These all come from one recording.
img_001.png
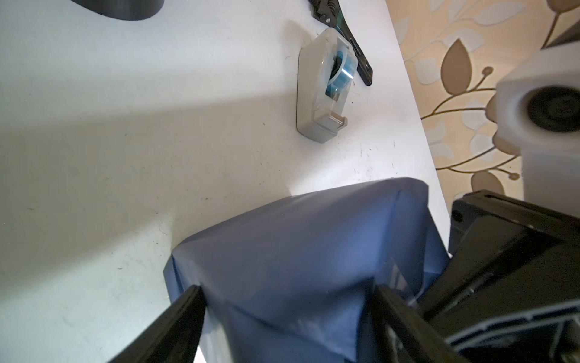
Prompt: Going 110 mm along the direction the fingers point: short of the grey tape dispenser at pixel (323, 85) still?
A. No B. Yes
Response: B. Yes

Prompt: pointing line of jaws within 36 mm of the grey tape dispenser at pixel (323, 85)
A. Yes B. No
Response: B. No

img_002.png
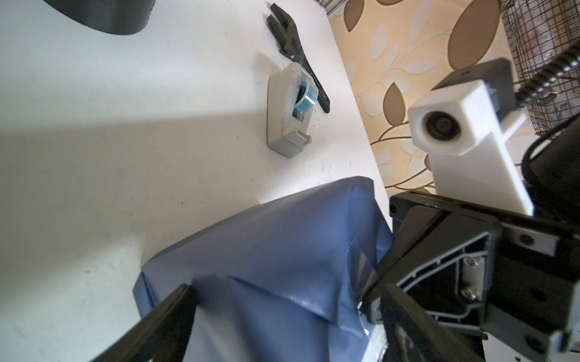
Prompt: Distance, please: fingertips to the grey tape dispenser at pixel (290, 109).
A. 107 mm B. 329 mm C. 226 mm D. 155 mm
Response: C. 226 mm

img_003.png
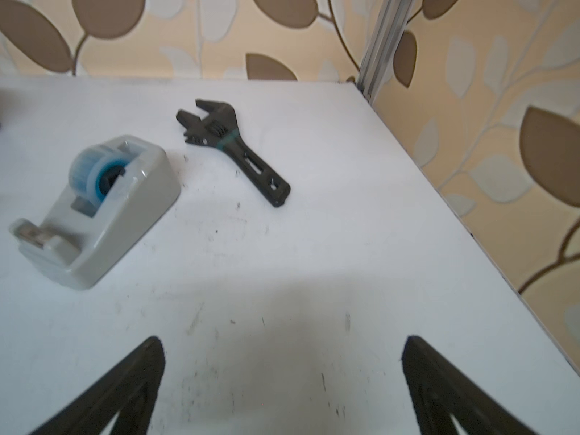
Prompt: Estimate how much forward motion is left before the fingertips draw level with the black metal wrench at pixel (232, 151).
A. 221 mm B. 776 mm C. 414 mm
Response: A. 221 mm

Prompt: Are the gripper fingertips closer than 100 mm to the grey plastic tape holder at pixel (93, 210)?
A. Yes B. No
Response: B. No

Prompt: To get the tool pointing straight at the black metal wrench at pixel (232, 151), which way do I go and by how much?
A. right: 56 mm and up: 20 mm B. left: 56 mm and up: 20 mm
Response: B. left: 56 mm and up: 20 mm

